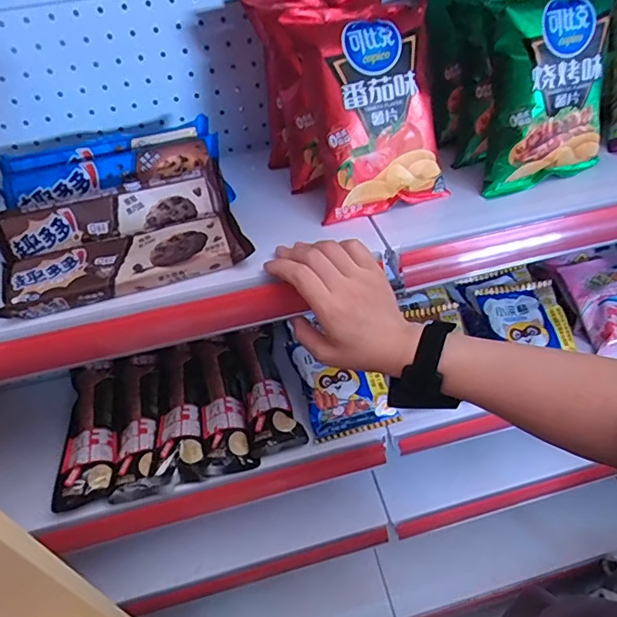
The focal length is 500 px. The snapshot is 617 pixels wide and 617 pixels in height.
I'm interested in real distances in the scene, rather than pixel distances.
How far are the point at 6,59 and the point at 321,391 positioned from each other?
0.538m

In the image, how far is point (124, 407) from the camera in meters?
0.762

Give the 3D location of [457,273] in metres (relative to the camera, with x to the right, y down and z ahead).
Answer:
(0.148, -0.035, 0.490)

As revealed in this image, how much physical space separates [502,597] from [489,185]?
1.041m

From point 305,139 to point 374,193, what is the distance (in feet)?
0.324

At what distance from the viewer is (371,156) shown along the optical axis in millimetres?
473

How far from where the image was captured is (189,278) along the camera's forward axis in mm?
471

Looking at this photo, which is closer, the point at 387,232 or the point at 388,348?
the point at 388,348

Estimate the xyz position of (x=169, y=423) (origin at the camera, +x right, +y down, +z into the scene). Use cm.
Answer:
(-19.4, 16.2, 70.6)

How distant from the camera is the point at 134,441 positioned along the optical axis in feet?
2.291

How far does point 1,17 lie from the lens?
1.772 feet

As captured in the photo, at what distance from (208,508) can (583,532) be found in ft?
3.239

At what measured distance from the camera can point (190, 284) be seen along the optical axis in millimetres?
471

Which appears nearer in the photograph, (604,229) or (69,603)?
(69,603)

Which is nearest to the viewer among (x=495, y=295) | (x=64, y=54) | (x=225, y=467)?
(x=64, y=54)

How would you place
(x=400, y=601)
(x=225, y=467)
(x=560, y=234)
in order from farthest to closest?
(x=400, y=601) → (x=225, y=467) → (x=560, y=234)

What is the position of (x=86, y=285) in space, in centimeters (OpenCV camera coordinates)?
(-19.4, -2.0, 44.8)

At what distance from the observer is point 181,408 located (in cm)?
72.3

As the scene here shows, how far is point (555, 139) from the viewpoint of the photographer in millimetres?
488

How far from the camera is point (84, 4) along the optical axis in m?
0.546

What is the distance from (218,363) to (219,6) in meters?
0.471

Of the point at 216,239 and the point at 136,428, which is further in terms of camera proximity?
the point at 136,428

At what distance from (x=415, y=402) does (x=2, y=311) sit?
0.378 metres
